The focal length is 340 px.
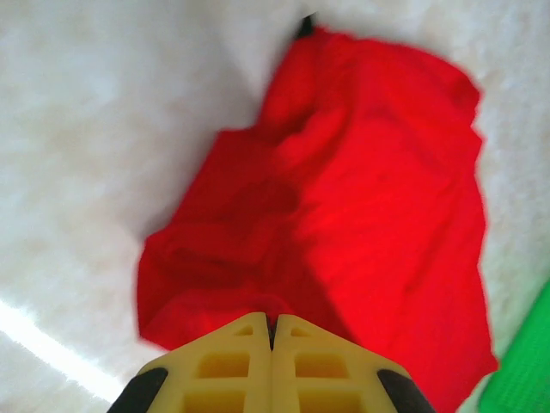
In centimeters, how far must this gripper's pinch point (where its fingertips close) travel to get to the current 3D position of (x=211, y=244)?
13.9

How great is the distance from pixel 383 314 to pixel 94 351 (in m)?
0.266

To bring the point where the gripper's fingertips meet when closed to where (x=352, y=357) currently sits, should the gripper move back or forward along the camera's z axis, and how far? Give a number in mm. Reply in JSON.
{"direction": "back", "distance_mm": 25}

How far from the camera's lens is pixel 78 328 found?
0.215 metres

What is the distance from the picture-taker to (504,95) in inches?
16.93

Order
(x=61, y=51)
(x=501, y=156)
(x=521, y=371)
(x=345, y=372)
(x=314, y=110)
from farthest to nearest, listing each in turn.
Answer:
(x=521, y=371) → (x=501, y=156) → (x=314, y=110) → (x=61, y=51) → (x=345, y=372)

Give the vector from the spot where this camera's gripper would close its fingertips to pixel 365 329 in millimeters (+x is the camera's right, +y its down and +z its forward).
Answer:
(94, 85, 239)

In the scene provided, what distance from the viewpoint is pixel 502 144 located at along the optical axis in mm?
453

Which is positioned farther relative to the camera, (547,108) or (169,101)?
(547,108)

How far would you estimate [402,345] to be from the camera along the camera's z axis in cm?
38.0

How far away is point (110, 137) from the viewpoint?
8.00 inches

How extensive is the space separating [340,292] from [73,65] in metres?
0.262

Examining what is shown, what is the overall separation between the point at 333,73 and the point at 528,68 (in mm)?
358

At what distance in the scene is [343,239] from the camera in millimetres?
305

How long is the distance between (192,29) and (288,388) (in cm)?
22.1

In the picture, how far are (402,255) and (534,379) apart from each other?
42.5 centimetres

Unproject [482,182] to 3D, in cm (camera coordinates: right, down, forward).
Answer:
(28.4, -3.5, 44.6)

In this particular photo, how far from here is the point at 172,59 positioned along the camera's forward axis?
8.38 inches

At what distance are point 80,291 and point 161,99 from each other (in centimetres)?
13.1

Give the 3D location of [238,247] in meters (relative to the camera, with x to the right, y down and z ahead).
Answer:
(-0.021, 0.026, 0.232)

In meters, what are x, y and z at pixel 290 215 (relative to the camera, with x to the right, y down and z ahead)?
(0.017, 0.005, 0.265)

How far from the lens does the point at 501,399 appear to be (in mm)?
563

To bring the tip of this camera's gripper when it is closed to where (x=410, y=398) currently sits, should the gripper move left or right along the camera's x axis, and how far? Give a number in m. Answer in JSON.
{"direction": "right", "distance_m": 0.023}

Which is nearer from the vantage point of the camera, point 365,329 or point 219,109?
point 219,109

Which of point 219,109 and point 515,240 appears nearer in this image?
point 219,109

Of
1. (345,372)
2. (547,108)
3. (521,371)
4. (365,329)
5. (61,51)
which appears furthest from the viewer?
(521,371)

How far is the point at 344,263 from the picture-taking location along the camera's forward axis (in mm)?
308
